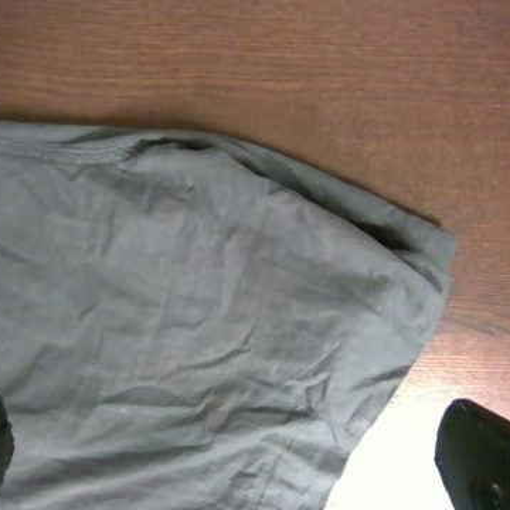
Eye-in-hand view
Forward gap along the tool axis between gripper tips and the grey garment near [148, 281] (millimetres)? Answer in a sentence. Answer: The along-axis distance from the fingertips to the grey garment near [148, 281] works out to 231 millimetres.
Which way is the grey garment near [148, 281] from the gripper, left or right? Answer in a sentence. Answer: Aligning the TCP with the grey garment near [148, 281] requires a shift to the left.
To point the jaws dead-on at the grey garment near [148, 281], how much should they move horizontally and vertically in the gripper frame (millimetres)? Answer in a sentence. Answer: The gripper should go 58 millimetres to the left and 90 millimetres down.
